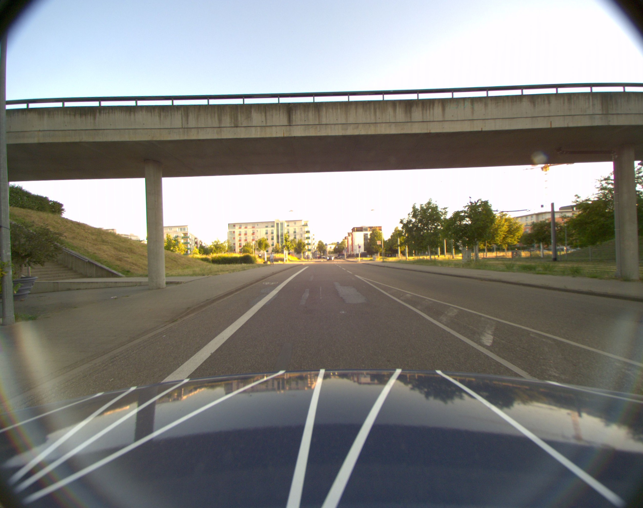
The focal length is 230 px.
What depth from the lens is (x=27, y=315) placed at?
632 cm

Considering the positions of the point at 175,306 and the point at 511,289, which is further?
the point at 511,289

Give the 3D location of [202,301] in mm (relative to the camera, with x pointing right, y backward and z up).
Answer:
(-4086, -7668, -1519)

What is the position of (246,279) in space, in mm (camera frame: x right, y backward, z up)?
(-4732, -13974, -1393)

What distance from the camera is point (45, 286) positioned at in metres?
11.1

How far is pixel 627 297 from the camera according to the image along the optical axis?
7.28 meters

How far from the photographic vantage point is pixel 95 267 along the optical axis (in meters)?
14.4

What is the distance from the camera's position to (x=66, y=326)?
525 cm

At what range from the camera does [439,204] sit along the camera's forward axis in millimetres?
28250

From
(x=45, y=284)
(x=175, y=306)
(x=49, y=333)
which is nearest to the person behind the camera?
(x=49, y=333)

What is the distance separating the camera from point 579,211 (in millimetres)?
22796

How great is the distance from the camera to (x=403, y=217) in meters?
27.7

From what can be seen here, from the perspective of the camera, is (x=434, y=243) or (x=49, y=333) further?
(x=434, y=243)

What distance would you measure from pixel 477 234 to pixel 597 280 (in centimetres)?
960

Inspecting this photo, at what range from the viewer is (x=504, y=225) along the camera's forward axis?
42578 millimetres

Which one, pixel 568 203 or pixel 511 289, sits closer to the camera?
pixel 511 289

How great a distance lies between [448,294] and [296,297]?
5916mm

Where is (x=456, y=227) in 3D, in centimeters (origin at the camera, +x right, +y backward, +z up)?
(1184, -2004, 257)

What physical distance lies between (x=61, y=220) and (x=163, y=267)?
18.4 meters

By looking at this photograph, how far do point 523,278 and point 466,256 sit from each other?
1409 centimetres

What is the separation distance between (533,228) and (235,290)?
3703 centimetres

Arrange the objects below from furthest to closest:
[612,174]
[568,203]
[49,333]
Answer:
[568,203] > [612,174] > [49,333]

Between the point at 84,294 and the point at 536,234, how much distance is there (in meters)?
42.7
